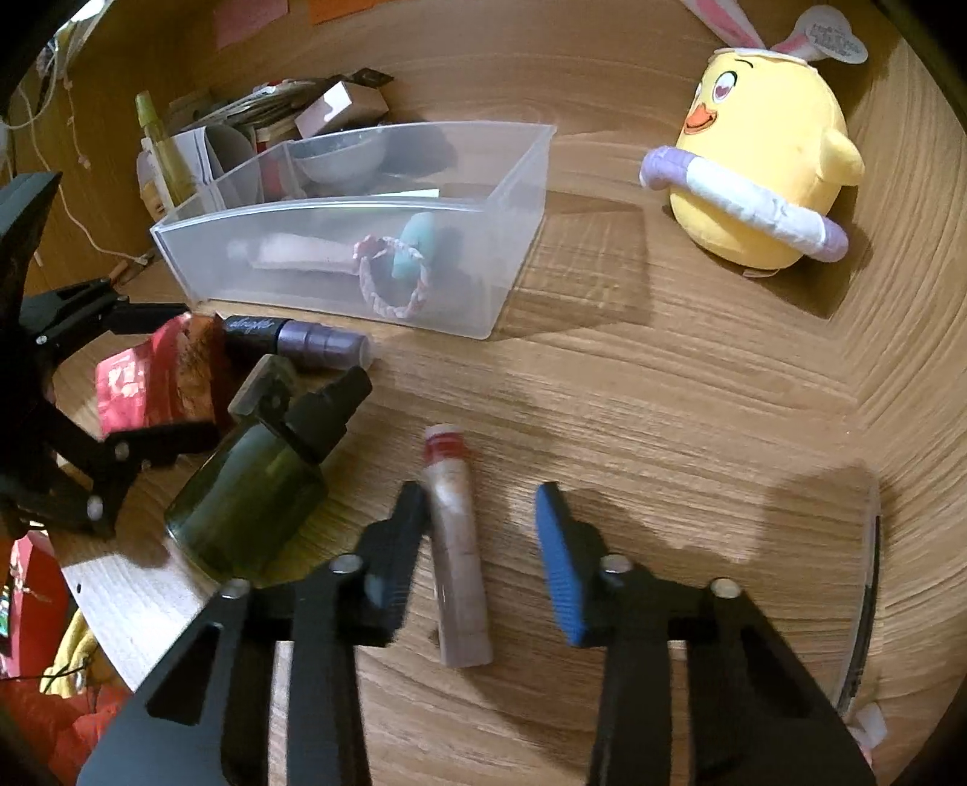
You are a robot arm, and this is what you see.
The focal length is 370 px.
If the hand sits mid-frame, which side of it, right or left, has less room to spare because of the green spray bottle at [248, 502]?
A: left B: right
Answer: A
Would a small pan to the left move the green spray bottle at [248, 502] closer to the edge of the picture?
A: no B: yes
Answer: A
